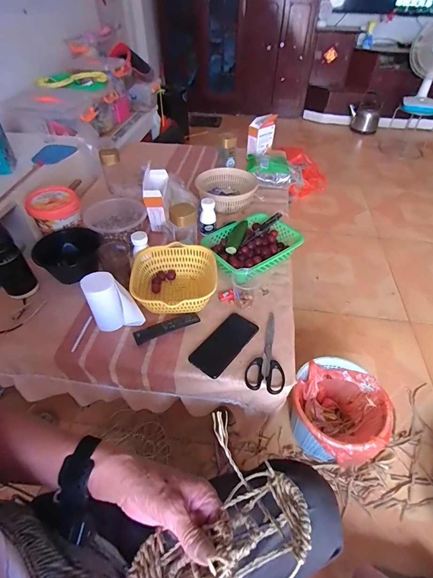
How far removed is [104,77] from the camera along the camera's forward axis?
55.41 inches

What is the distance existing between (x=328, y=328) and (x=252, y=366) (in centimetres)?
71.2

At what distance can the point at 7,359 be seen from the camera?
0.687 metres

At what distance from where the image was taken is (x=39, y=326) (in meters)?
0.704

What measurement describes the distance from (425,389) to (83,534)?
112.3 centimetres

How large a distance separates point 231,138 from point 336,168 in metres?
1.389

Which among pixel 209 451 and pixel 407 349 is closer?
pixel 209 451

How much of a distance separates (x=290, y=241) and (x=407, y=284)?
2.820ft

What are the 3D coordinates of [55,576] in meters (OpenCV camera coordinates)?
(-0.160, 0.286, 0.305)

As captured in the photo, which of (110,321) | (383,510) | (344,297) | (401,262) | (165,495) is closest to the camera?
(165,495)

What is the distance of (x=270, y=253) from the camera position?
0.826 metres

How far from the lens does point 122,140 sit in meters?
1.520

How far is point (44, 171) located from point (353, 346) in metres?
1.268

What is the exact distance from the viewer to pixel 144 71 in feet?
5.626

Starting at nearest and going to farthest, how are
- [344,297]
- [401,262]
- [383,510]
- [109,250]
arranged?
[109,250] → [383,510] → [344,297] → [401,262]

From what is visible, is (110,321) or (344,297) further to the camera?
(344,297)

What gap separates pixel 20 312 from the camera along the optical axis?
0.704m

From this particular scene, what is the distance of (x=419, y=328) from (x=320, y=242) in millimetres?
597

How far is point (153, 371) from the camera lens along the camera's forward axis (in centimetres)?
62.6

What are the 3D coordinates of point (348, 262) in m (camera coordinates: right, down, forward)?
(0.649, -0.130, 1.504)

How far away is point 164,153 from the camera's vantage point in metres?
1.361

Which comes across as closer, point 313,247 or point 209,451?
point 209,451

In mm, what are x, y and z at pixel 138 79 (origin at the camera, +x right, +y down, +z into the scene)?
(-425, -1138, 1665)
